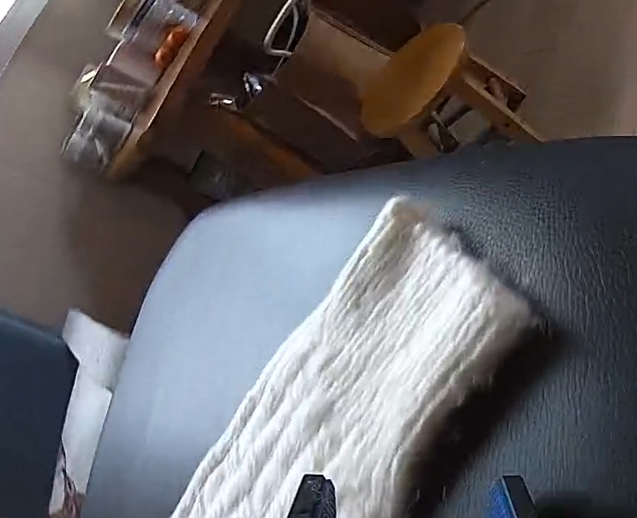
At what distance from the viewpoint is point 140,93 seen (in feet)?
3.387

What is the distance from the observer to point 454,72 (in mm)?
850

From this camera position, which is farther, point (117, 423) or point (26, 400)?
point (26, 400)

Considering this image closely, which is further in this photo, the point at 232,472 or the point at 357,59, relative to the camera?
the point at 357,59

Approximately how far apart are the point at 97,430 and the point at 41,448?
25.4 cm

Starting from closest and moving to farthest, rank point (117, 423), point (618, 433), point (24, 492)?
point (618, 433) < point (117, 423) < point (24, 492)

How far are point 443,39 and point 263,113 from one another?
35.2 cm

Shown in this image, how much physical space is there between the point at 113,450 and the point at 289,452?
31.1cm

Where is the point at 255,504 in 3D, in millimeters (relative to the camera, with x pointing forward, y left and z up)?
(212, 29, -102)

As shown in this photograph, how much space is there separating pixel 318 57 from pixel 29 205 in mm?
765

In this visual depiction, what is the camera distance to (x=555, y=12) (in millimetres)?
1025

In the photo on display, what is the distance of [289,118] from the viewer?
1.005 m

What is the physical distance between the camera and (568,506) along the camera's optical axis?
0.383 ft

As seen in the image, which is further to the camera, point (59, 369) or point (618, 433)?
point (59, 369)

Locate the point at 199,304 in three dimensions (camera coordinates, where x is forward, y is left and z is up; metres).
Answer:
(0.385, 0.086, -0.031)

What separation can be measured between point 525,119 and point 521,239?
0.920m

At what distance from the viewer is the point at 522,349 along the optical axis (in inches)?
5.92

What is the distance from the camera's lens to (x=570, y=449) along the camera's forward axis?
124mm

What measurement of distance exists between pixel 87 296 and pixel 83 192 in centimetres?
25.1

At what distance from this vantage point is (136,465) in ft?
1.247

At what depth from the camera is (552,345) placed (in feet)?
0.467

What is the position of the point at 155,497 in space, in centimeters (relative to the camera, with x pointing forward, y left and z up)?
(32.9, 11.5, -15.4)

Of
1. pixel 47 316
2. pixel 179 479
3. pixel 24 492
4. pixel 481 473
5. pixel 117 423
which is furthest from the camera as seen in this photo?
pixel 47 316
